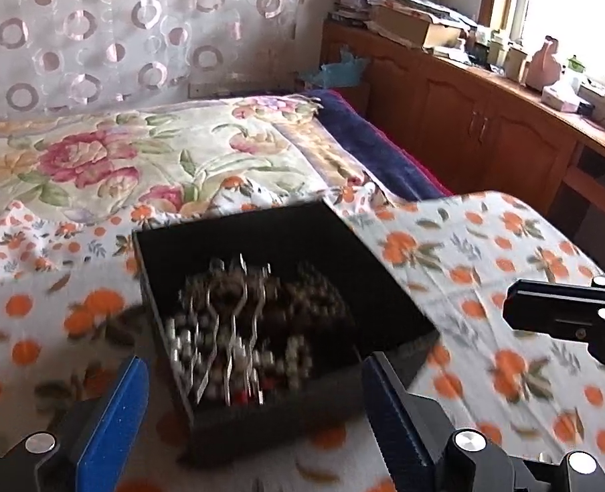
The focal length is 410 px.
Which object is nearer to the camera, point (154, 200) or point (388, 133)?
point (154, 200)

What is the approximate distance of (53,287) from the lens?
0.815 feet

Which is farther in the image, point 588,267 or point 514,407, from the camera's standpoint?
point 588,267

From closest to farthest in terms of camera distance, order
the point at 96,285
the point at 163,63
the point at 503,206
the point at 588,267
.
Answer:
the point at 96,285 < the point at 588,267 < the point at 503,206 < the point at 163,63

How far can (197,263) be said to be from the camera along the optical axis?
24.9cm

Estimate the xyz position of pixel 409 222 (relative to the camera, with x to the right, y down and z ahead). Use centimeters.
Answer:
(10.0, -2.2, 37.3)

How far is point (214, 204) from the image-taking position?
609 mm

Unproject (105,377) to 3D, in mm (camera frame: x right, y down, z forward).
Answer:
(-110, 75, 206)

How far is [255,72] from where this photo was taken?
2031 mm

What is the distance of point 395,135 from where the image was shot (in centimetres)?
183.8

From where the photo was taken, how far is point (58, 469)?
0.062 meters

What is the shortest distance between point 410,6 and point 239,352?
182.0cm

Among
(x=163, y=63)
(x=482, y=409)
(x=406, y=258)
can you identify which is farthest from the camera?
(x=163, y=63)

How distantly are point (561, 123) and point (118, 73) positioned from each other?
6.171ft

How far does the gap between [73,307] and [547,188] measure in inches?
55.73

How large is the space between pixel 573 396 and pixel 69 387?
335 millimetres

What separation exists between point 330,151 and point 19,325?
3.332 ft

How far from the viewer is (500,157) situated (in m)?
1.371

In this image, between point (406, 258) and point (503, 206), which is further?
point (503, 206)

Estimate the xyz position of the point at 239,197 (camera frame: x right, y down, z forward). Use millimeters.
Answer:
(-101, -78, 652)

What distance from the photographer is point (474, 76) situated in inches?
54.17

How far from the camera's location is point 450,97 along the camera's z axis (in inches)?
59.21

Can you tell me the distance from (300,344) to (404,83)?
173.2 cm
